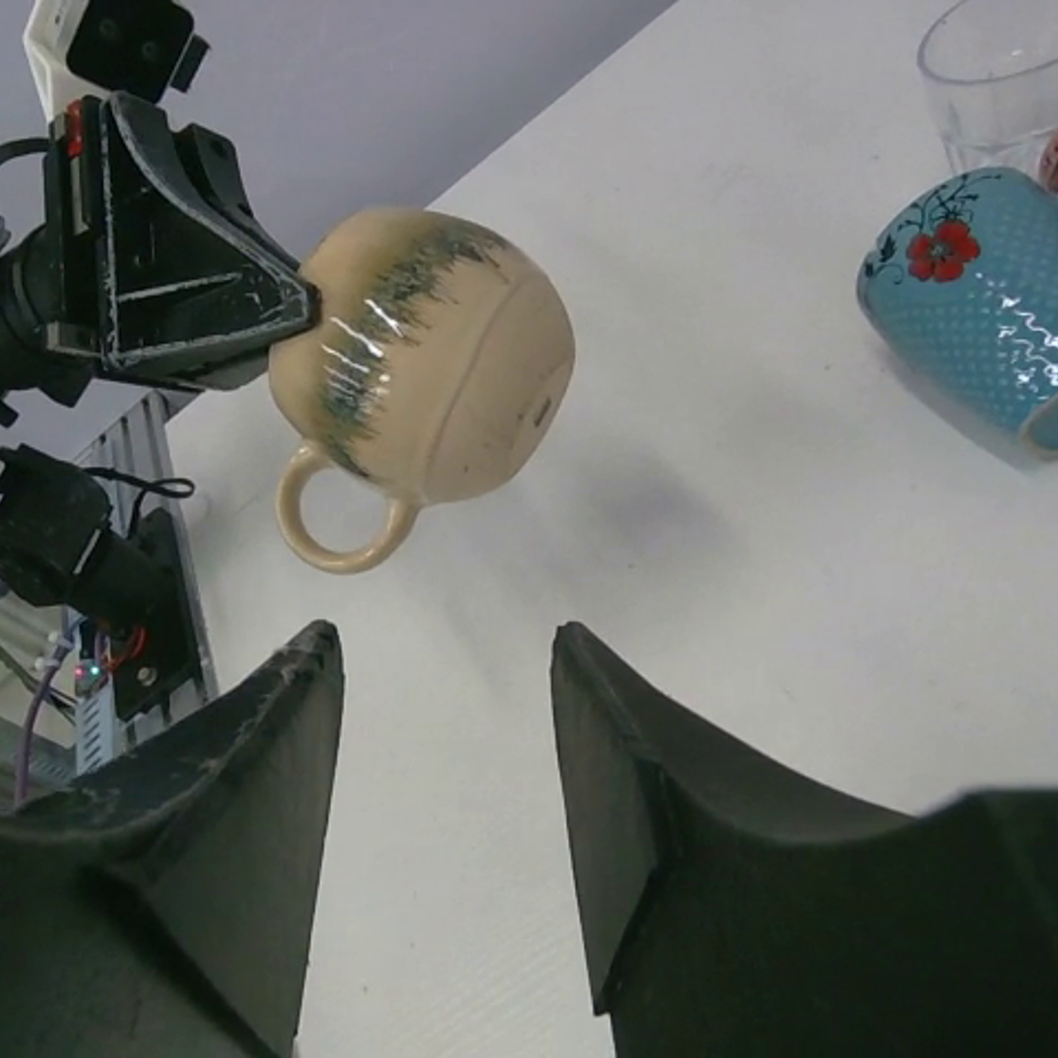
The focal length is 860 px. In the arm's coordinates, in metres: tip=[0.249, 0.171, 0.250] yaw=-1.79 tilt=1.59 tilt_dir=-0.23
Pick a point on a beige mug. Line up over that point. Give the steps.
Beige mug: pixel (424, 386)
Going straight down, the gripper lands at: (787, 957)
Gap right in the picture ≈ -0.031 m
Gap up in the picture ≈ 0.125 m
Picture right, in the arm's axes = (cos(yaw), sin(yaw)) = (cos(-1.79), sin(-1.79)) = (-0.217, -0.976)
Picture up, in the arm's axes = (-sin(yaw), cos(yaw)) = (0.976, -0.217)
Move = gap right · picture right + gap up · picture up = -0.031 · (-0.217, -0.976) + 0.125 · (0.976, -0.217) = (0.129, 0.003) m
Target = tip + move = (0.249, 0.171) + (0.129, 0.003) = (0.378, 0.174) m
Distance to move = √(0.129² + 0.003²) = 0.129 m
Lined up to begin with (within 0.02 m)? 0.129 ≥ 0.02, so no
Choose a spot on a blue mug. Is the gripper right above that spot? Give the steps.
Blue mug: pixel (988, 287)
Going straight down, the gripper lands at: (787, 957)
Gap right in the picture ≈ 0.148 m
Gap up in the picture ≈ 0.205 m
Picture right, in the arm's axes = (cos(yaw), sin(yaw)) = (cos(-1.79), sin(-1.79)) = (-0.217, -0.976)
Picture up, in the arm's axes = (-sin(yaw), cos(yaw)) = (0.976, -0.217)
Move = gap right · picture right + gap up · picture up = 0.148 · (-0.217, -0.976) + 0.205 · (0.976, -0.217) = (0.168, -0.189) m
Target = tip + move = (0.249, 0.171) + (0.168, -0.189) = (0.417, -0.018) m
Distance to move = √(0.168² + (-0.189)²) = 0.253 m
Lined up (within 0.02 m)? 0.253 ≥ 0.02, so no
